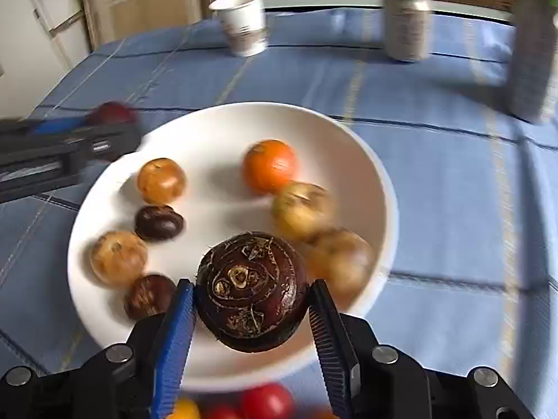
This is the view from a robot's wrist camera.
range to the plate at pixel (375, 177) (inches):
9.6
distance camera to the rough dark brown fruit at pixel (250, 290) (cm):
11.3
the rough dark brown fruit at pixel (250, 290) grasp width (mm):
38
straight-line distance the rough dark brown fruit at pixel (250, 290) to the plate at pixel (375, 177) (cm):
16.5
